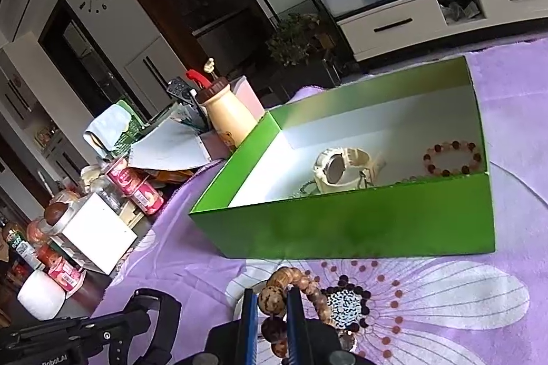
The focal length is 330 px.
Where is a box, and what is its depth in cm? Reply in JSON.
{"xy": [397, 114], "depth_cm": 36.1}
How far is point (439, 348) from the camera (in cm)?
17.2
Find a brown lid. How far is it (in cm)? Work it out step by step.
Pixel: (221, 83)
Opposite edges: (196, 100), (227, 79)
Apparent size = √((227 - 196)² + (100 - 79)²) = 37 px
Actual size ≈ 6.2 cm
Distance from the camera = focal length × actual size / apparent size = 330 × 6.2 / 37 = 55.3 cm
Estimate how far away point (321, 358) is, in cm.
8.1
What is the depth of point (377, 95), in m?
0.354
